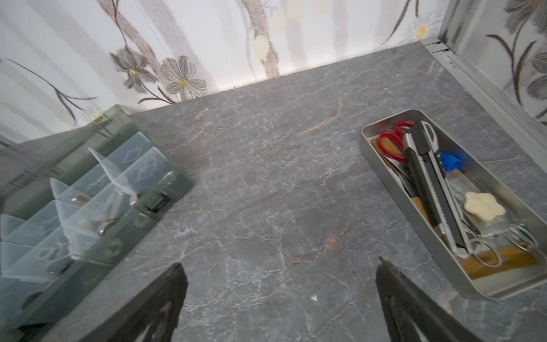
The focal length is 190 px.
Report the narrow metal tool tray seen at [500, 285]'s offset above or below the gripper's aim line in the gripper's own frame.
down: 8.3 centimetres
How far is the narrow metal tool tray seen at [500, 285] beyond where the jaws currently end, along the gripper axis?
~4.5 centimetres
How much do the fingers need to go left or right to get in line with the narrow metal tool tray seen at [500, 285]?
right: 20.0 centimetres
